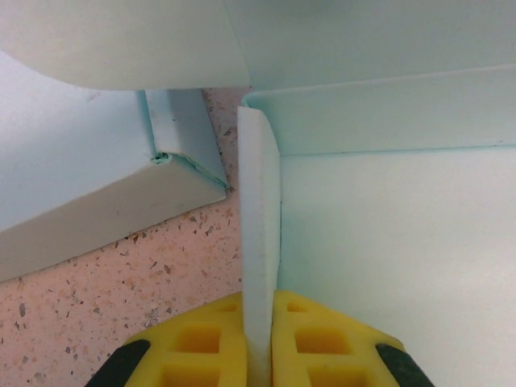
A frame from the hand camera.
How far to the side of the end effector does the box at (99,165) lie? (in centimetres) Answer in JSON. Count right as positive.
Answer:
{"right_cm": -4.4}
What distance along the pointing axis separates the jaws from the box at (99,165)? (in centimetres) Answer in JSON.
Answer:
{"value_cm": 0.9}
